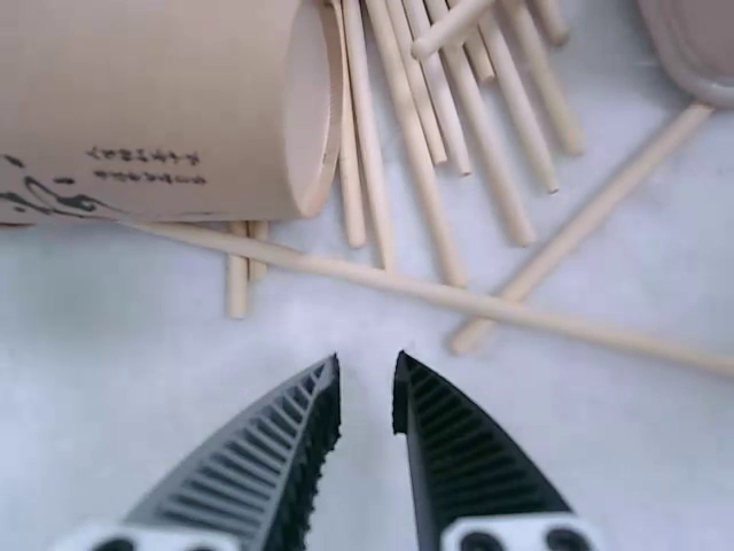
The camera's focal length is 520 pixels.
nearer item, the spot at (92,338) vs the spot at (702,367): spot at (702,367)
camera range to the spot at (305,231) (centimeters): 17.7
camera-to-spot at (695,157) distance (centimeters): 16.5
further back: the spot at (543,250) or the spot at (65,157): spot at (543,250)
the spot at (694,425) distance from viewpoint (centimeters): 16.1
